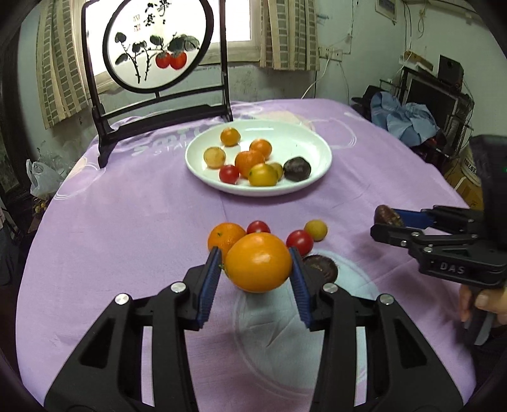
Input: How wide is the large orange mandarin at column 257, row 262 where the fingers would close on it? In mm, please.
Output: Something like 36 millimeters.
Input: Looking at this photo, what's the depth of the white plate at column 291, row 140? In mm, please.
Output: I'd estimate 390 millimeters.
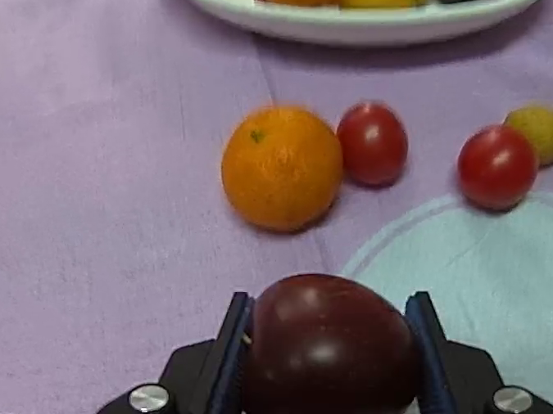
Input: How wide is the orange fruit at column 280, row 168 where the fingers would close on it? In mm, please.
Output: Something like 41 millimeters.
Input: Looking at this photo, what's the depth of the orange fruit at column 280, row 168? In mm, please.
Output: I'd estimate 161 millimeters.
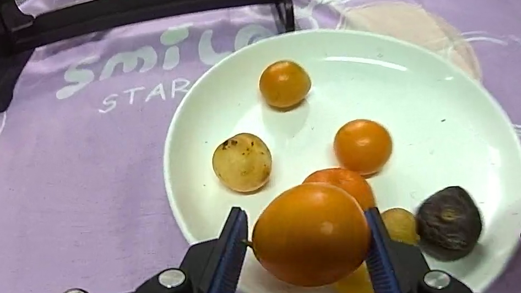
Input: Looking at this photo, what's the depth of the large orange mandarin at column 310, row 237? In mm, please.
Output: I'd estimate 96 millimeters.
